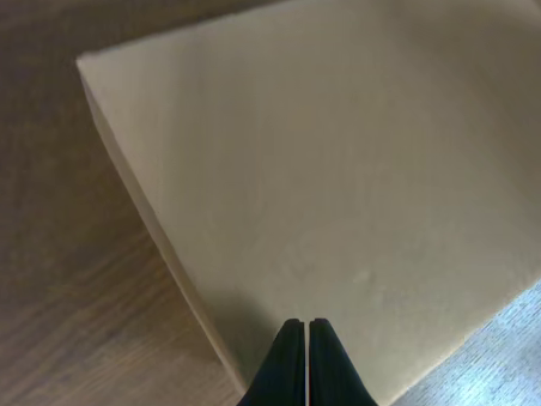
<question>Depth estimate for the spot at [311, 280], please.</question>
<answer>12.1 centimetres</answer>
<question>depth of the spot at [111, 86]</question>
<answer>13.1 centimetres</answer>
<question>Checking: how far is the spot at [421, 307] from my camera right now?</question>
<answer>12.3 centimetres</answer>
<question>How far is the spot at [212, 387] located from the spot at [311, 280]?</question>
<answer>12.9 centimetres</answer>
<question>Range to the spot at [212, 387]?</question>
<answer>21.6 centimetres</answer>
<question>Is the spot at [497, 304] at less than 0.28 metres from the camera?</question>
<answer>yes</answer>
